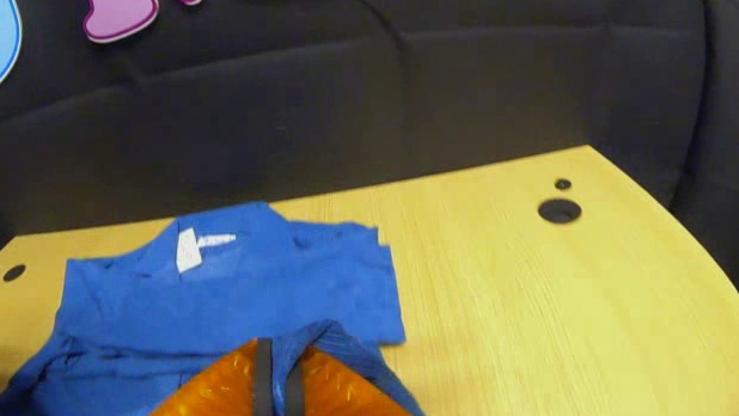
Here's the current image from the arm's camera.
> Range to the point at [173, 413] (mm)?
83 mm from the camera.
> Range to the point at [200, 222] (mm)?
499 mm from the camera.
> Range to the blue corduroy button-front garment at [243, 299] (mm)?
365 mm from the camera.
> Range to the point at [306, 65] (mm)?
416 mm from the camera.
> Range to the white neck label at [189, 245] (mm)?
461 mm from the camera.
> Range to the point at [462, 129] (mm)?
508 mm from the camera.
